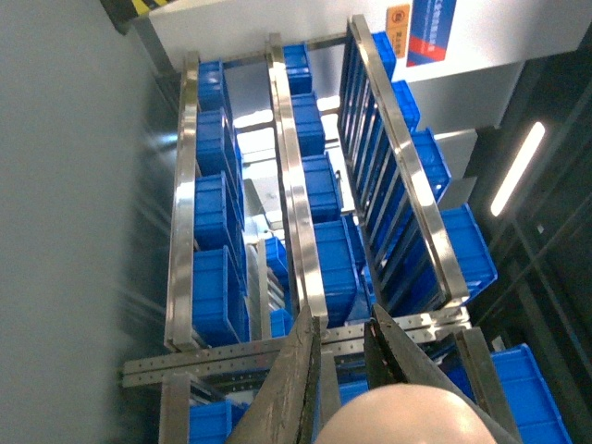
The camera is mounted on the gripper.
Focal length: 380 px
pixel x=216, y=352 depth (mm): 1566
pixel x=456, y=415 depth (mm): 60
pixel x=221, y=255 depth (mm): 1704
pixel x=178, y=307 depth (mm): 1545
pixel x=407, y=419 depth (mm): 69
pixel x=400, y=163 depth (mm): 1826
